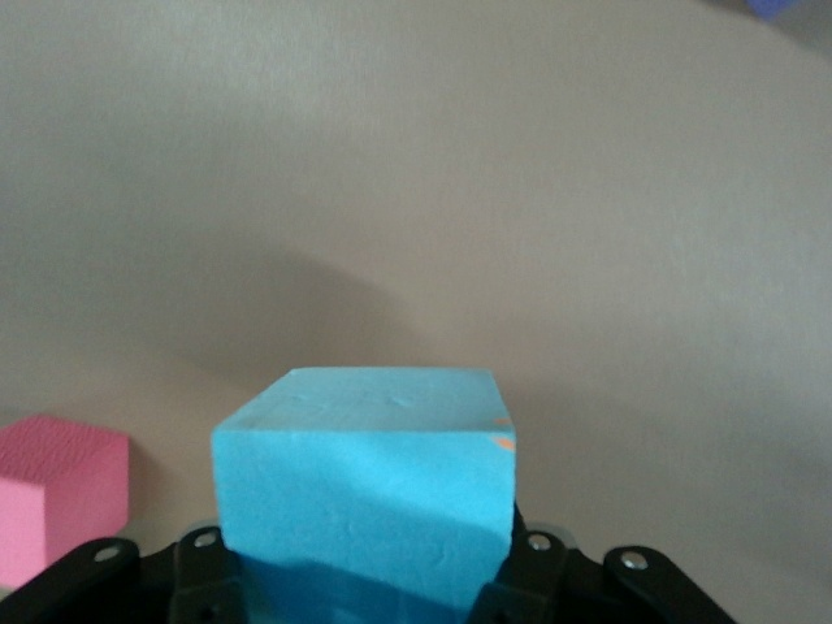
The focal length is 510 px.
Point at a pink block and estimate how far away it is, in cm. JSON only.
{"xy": [65, 488], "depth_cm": 24.7}
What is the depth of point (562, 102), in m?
0.22
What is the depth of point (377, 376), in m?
0.14
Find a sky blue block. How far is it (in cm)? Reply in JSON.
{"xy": [365, 480], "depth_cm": 9.6}
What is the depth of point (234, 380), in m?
0.27
